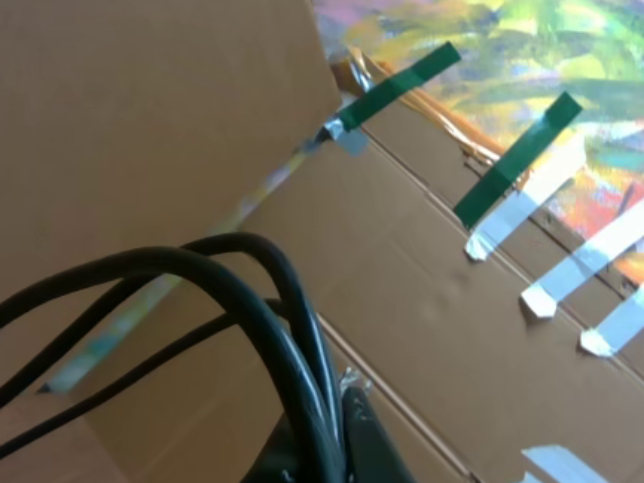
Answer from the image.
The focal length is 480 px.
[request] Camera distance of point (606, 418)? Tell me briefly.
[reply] Around 0.747 metres.
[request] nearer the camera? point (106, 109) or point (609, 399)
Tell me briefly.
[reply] Point (106, 109) is closer.
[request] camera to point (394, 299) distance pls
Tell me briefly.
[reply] Estimated at 0.847 metres.
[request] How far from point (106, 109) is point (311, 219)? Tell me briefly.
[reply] Just about 0.455 metres.
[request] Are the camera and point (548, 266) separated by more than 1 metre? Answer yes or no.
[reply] No
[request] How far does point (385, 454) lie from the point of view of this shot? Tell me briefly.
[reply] That's 0.065 metres.
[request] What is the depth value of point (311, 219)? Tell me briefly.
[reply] 0.904 metres from the camera.
